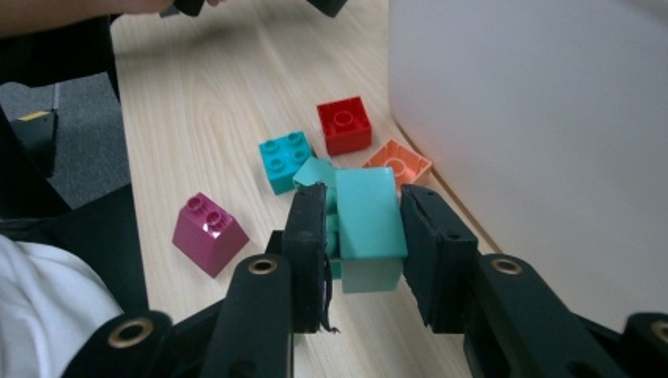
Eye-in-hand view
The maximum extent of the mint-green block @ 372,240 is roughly 1.5 inches.
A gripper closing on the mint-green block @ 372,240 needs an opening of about 0.7 inches.
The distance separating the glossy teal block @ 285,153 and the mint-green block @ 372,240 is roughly 5.6 inches.
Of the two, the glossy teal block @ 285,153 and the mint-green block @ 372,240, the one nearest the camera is the mint-green block.
